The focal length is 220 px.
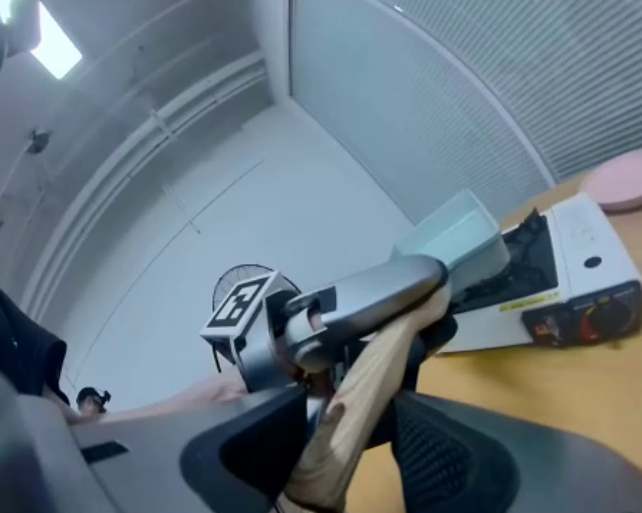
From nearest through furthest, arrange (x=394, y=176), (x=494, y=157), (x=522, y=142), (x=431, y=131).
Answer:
1. (x=522, y=142)
2. (x=494, y=157)
3. (x=431, y=131)
4. (x=394, y=176)

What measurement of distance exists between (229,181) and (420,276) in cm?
218.4

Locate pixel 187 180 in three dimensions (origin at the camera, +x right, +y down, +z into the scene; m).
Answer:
(-1.312, -0.757, 1.972)

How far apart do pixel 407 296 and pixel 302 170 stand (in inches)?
78.03

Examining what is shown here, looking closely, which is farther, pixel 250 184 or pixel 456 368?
pixel 250 184

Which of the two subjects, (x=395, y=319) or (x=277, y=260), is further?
(x=277, y=260)

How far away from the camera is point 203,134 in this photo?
2.04 meters

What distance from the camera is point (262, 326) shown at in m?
0.14

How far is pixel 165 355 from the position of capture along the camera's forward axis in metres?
1.68

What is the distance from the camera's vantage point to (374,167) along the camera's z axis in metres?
1.60

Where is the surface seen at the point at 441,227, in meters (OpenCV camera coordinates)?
(0.172, -0.045, 0.283)

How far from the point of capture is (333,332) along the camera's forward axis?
124mm

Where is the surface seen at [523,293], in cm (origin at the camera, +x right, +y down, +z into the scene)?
(24.5, 4.0, 19.5)

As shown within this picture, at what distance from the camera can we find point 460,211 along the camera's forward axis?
25.4 centimetres

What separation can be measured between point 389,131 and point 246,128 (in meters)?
1.55

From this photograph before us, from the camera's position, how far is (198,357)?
1679 mm

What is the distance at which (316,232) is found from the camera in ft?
5.89

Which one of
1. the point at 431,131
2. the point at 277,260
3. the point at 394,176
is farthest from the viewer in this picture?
the point at 277,260

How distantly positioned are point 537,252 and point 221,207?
6.975 ft

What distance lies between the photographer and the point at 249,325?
0.462ft

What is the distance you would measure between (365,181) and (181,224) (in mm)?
1707

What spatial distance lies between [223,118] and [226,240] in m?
1.32
